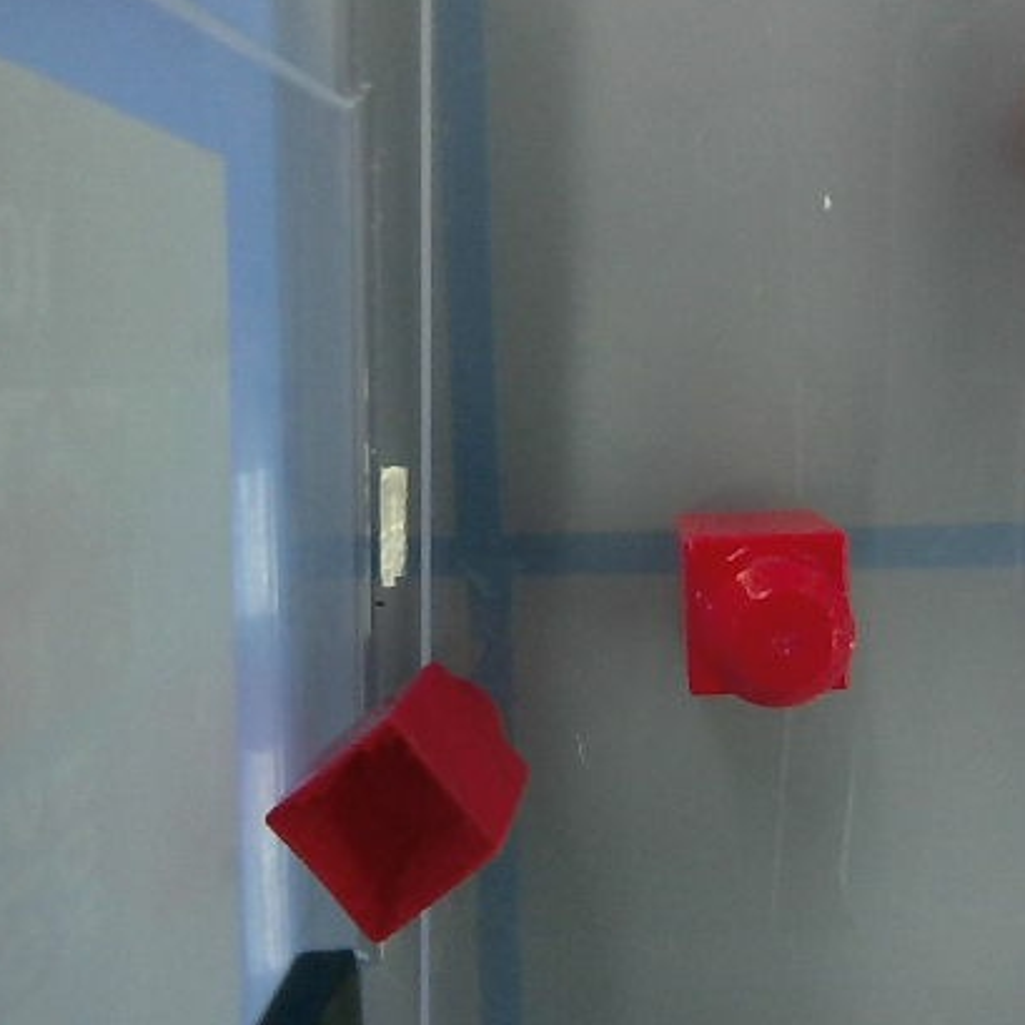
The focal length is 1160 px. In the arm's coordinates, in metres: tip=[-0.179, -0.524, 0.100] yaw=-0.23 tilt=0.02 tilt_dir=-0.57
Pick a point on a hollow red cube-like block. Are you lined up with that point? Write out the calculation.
Hollow red cube-like block: at (399, 795)
Where the gripper would land: (666, 744)
Error right in the picture ≈ -0.052 m
Error up in the picture ≈ 0.007 m (as if seen from straight overhead; perspective puts the point's pixel below the landing spot)
Picture right, in the arm's axes = (cos(yaw), sin(yaw)) = (cos(-0.23), sin(-0.23)) = (0.974, -0.228)
Picture up, in the arm's axes = (-sin(yaw), cos(yaw)) = (0.228, 0.974)
Move = error right * picture right + error up * picture up = -0.052 * (0.974, -0.228) + 0.007 * (0.228, 0.974) = (-0.049, 0.019) m
New position = tip + move = (-0.179, -0.524) + (-0.049, 0.019) = (-0.228, -0.505) m
Length of the move = sqrt((-0.049)^2 + 0.019^2) = 0.053 m
Lined up (within 0.02 m)? 0.053 >= 0.02, so no
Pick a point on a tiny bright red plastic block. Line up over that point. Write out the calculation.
Tiny bright red plastic block: at (765, 605)
Where the gripper would land: (666, 744)
Error right in the picture ≈ 0.015 m
Error up in the picture ≈ 0.041 m
Picture right, in the arm's axes = (cos(yaw), sin(yaw)) = (cos(-0.23), sin(-0.23)) = (0.974, -0.228)
Picture up, in the arm's axes = (-sin(yaw), cos(yaw)) = (0.228, 0.974)
Move = error right * picture right + error up * picture up = 0.015 * (0.974, -0.228) + 0.041 * (0.228, 0.974) = (0.024, 0.037) m
New position = tip + move = (-0.179, -0.524) + (0.024, 0.037) = (-0.155, -0.487) m
Length of the move = sqrt(0.024^2 + 0.037^2) = 0.044 m
Lined up before the move (within 0.02 m)? 0.044 >= 0.02, so no
